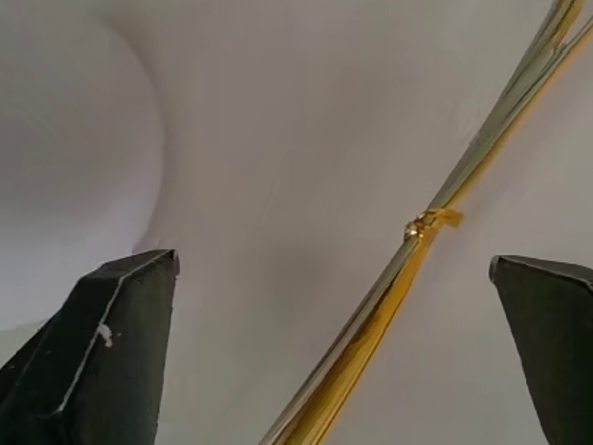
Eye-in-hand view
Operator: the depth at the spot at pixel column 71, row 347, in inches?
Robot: Looks like 2.5 in.
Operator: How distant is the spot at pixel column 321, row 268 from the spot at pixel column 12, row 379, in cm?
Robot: Roughly 8.6 cm.
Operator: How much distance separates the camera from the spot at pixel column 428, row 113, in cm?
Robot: Depth: 15.0 cm.
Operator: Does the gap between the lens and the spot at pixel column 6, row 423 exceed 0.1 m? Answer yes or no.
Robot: No
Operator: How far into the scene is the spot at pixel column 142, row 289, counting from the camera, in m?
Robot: Roughly 0.082 m from the viewpoint.
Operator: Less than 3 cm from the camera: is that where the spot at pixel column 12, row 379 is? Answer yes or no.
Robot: No
